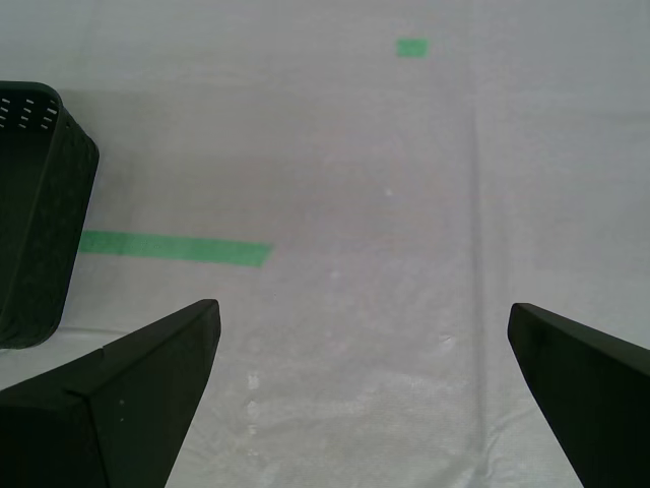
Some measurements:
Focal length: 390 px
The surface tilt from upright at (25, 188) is 89°.
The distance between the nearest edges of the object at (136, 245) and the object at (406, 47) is 216 mm.
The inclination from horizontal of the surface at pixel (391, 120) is 0°.
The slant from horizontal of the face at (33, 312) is 86°.
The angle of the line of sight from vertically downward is 17°.
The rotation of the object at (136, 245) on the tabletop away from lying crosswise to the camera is 5°.
